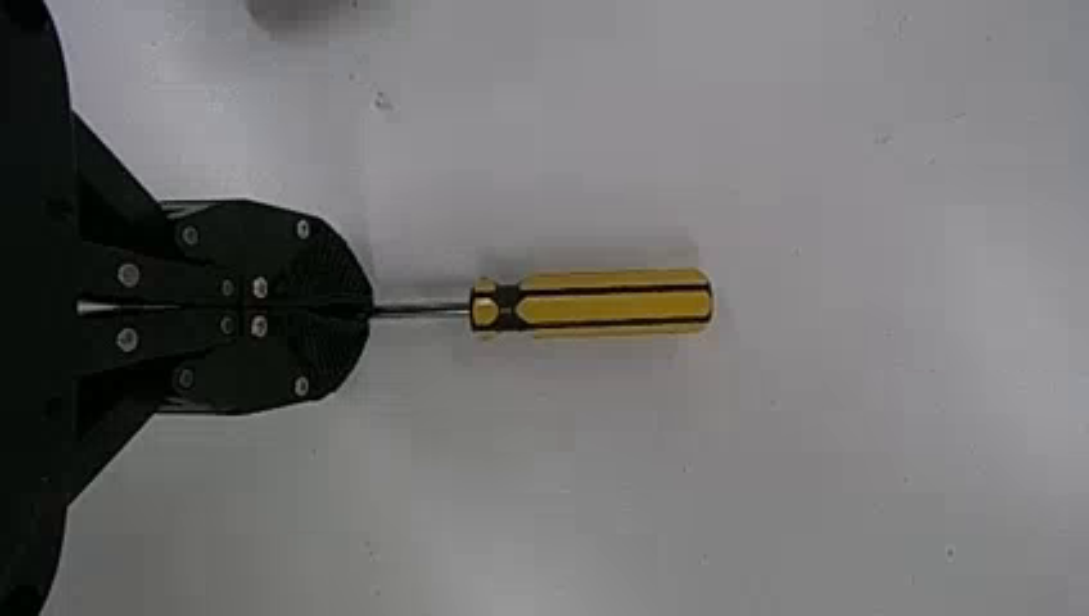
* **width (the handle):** 2 cm
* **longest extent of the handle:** 7 cm
